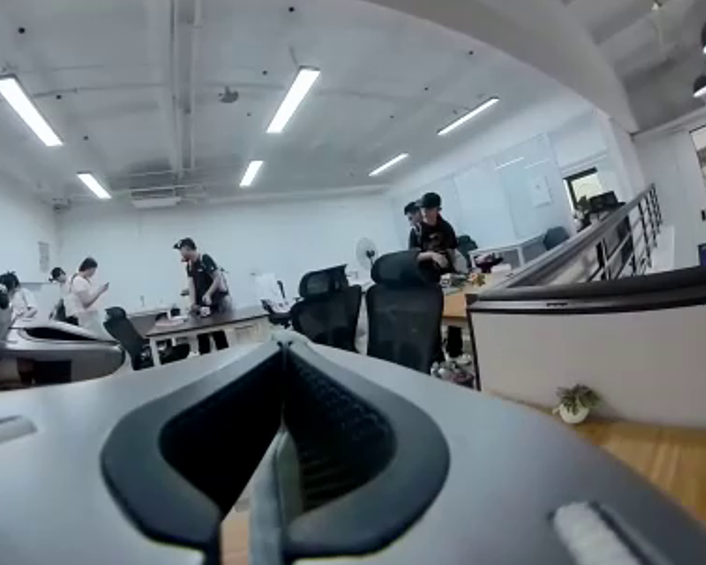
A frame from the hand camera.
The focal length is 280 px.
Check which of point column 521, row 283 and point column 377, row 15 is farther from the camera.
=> Point column 377, row 15
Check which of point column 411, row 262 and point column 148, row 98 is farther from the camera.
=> Point column 148, row 98
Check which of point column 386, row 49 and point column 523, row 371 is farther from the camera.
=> Point column 386, row 49
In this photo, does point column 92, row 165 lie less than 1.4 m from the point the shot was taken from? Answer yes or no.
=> No
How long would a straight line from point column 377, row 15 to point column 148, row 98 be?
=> Roughly 2.9 m
